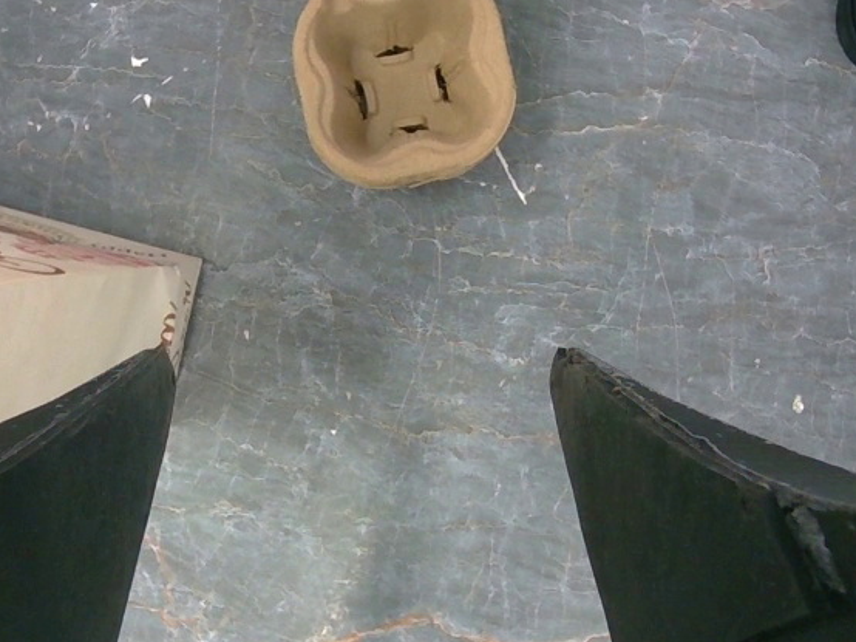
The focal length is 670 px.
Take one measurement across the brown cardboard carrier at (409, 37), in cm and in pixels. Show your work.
True size: about 10.3 cm
Edge pixels: (294, 58), (499, 21)
Size in the image = sqrt((499 - 294)^2 + (58 - 21)^2) = 208 px
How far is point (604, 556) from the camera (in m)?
0.117
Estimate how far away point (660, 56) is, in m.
0.396
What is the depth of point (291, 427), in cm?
40.9
